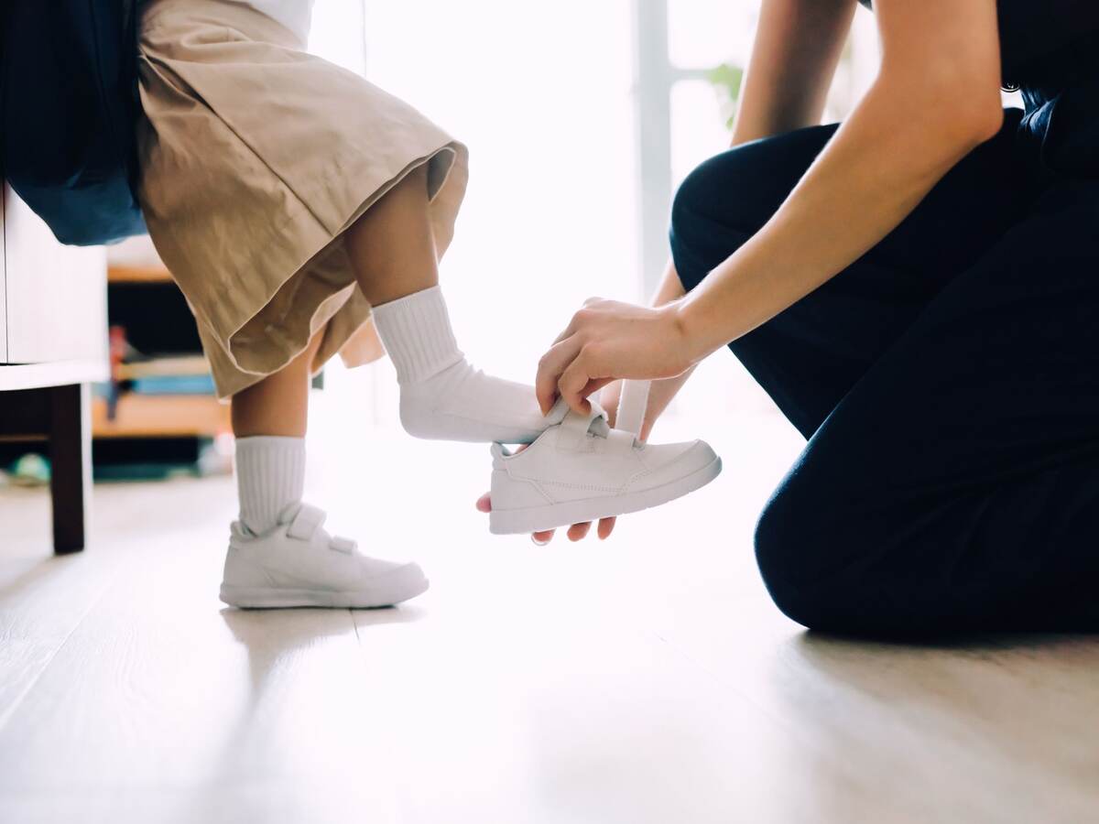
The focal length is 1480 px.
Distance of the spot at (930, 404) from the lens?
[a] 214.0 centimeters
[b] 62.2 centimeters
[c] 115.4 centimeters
c

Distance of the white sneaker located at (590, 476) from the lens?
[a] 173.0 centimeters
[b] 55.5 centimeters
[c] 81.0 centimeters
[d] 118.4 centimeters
d

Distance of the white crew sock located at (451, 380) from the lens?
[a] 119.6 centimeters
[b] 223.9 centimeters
a

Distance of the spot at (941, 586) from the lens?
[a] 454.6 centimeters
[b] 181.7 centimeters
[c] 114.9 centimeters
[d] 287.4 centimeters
c

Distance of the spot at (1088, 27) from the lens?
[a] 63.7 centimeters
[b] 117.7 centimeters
b

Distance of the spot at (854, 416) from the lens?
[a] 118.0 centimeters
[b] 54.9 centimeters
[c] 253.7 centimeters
a

